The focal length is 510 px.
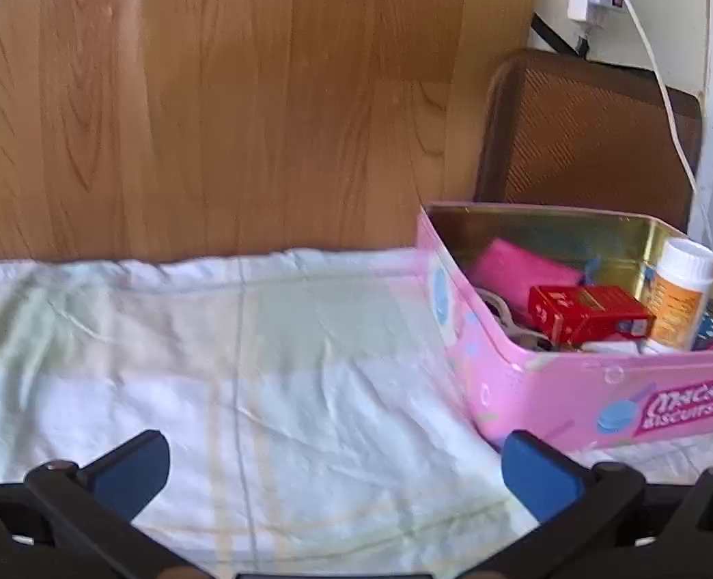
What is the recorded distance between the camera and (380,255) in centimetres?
56.9

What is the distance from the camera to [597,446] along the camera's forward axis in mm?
283

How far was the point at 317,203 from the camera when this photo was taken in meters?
0.559

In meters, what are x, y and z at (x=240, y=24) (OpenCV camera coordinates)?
(-0.111, -0.263, 0.446)

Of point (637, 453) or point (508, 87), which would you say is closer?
point (637, 453)

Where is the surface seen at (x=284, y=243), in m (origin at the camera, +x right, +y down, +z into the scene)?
(-0.081, -0.052, 0.570)

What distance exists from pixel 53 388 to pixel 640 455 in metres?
0.394

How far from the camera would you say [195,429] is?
0.288 meters

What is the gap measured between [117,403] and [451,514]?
219 millimetres

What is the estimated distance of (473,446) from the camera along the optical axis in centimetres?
28.0

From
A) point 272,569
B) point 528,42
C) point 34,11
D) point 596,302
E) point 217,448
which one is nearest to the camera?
point 272,569

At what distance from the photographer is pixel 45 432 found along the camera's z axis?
267 mm

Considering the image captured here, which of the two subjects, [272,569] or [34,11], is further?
[34,11]

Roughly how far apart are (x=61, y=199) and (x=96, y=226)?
5.1cm

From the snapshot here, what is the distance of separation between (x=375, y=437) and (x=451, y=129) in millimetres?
388

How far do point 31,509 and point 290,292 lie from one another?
39.4cm

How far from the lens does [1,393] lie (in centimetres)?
28.6

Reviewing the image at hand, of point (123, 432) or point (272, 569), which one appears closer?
point (272, 569)

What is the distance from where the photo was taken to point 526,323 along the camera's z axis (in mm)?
389

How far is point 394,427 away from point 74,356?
24.6cm

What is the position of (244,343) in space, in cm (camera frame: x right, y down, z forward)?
(-8.6, 4.1, 38.4)

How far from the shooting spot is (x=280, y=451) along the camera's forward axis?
10.83 inches

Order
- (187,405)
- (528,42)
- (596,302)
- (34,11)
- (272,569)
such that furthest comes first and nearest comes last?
(528,42)
(34,11)
(596,302)
(187,405)
(272,569)
